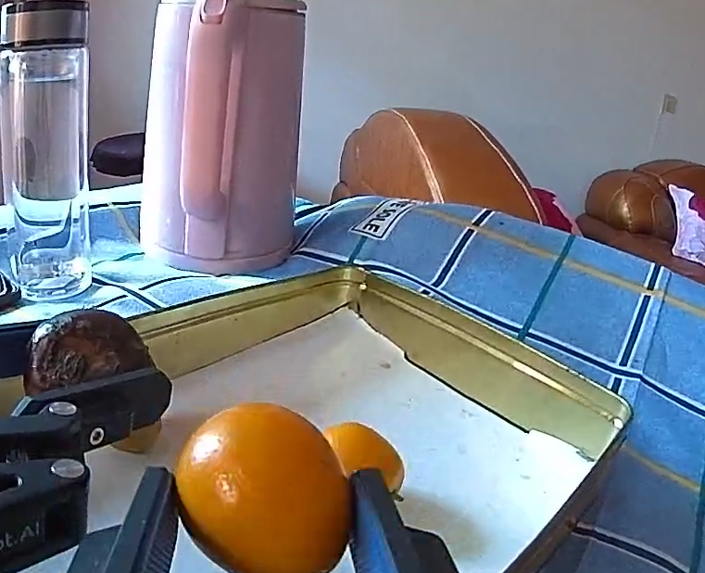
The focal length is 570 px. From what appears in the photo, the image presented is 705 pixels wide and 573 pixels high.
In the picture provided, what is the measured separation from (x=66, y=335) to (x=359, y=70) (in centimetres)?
242.7

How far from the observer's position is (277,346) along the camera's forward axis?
1.071ft

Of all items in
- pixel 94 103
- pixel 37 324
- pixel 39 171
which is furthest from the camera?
pixel 94 103

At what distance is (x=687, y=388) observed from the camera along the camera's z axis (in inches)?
13.57

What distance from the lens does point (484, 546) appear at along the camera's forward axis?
21.3 cm

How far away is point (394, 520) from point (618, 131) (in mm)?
2899

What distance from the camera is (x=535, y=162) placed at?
2587 millimetres

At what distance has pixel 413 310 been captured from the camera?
1.098 ft

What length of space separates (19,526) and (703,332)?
0.429 metres

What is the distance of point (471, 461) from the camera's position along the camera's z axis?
10.48 inches

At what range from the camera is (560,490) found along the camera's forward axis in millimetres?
251

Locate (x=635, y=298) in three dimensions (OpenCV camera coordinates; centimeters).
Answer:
(22.0, 0.5, 40.0)

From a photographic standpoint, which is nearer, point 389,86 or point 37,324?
point 37,324

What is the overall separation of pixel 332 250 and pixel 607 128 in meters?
2.536

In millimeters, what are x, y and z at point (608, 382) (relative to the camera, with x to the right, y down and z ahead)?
(176, 61, 357)

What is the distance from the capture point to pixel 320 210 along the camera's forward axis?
22.41 inches

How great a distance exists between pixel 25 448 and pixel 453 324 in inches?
9.68

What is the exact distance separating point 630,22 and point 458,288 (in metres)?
2.655

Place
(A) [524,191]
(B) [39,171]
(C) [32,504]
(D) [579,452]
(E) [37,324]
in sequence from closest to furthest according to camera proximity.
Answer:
(C) [32,504] → (E) [37,324] → (D) [579,452] → (B) [39,171] → (A) [524,191]

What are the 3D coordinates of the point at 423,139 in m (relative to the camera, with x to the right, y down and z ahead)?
(0.187, -0.370, 1.403)

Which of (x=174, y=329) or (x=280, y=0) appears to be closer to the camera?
(x=174, y=329)

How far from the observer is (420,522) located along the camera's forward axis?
223 millimetres

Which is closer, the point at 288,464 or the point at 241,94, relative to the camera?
the point at 288,464
